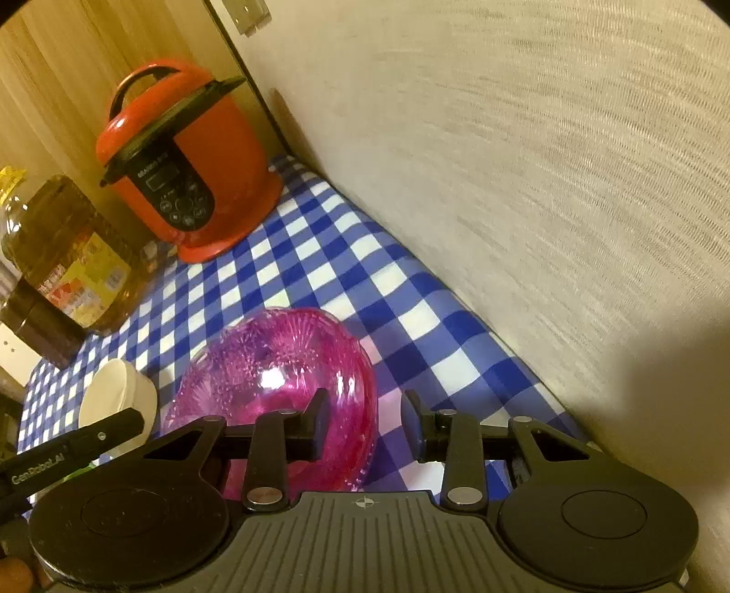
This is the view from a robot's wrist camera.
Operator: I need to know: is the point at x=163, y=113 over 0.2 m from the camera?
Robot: yes
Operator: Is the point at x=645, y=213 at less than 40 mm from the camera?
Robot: no
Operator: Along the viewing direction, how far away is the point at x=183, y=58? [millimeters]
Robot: roughly 396 mm
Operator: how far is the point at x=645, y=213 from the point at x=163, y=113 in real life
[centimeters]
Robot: roughly 45.1 cm
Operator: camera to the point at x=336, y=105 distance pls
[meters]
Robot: roughly 0.255 m
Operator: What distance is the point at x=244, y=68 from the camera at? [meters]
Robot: roughly 0.466 m
